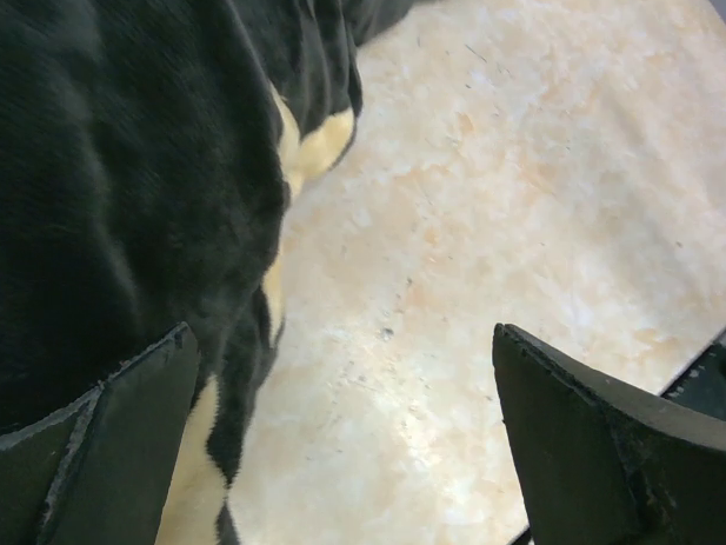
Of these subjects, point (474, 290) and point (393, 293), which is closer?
point (393, 293)

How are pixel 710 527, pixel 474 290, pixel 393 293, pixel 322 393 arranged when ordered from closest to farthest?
pixel 710 527
pixel 322 393
pixel 393 293
pixel 474 290

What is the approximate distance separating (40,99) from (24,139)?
0.011 metres

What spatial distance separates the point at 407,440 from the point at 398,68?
11.51 inches

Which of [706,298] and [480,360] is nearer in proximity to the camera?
[480,360]

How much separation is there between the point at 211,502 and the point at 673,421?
0.470 ft

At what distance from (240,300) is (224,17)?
104mm

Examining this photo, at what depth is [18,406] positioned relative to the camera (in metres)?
0.116

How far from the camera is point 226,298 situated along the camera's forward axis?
193 millimetres

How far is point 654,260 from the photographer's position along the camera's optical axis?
47.0 cm

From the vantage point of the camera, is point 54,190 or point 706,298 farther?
point 706,298

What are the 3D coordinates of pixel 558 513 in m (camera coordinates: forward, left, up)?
(0.106, -0.040, -0.050)

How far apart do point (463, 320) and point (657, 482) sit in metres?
0.308

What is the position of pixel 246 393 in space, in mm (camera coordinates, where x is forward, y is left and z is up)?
(204, 47, -49)

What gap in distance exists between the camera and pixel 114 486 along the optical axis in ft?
0.308

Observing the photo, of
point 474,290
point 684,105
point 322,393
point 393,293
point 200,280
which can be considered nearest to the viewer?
point 200,280

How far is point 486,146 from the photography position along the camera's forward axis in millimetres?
434

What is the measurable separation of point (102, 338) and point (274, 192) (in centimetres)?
9.3

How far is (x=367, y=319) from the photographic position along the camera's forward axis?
0.352m

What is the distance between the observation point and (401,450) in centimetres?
33.7

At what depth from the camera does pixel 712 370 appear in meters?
0.454

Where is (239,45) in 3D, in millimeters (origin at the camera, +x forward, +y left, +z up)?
(172, 42, 78)

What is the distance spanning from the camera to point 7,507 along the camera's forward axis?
6.3 cm
